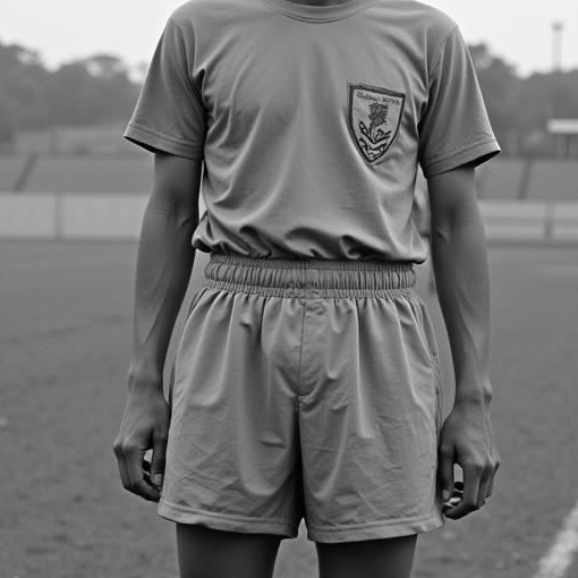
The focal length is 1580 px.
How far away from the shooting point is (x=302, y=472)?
286cm

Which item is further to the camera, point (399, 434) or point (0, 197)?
point (0, 197)

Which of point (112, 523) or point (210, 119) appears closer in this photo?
point (210, 119)

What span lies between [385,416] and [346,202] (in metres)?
0.39

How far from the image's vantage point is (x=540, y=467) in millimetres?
7932

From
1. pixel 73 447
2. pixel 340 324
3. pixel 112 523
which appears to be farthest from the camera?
pixel 73 447

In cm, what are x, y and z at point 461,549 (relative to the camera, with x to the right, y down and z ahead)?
(68, 102, 624)

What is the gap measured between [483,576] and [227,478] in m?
3.18

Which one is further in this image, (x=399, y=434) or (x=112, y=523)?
(x=112, y=523)

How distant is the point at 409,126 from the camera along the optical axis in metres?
2.89

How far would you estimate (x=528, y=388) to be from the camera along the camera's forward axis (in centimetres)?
1112

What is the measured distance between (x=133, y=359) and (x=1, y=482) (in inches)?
183

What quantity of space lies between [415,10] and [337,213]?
43cm

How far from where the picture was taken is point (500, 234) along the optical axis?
162 ft

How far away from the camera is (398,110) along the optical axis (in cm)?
285

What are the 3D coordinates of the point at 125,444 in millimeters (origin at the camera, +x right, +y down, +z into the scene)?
(-298, 284, 2897)

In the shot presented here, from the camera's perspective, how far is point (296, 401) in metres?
2.78

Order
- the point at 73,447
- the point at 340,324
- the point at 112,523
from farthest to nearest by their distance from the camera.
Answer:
the point at 73,447
the point at 112,523
the point at 340,324

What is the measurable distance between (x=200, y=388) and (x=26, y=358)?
9.95m

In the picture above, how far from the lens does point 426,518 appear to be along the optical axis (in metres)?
2.86

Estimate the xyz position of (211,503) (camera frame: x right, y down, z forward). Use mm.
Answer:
(-136, 376, 2789)

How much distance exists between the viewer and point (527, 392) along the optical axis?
35.7 feet

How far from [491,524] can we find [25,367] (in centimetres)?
598
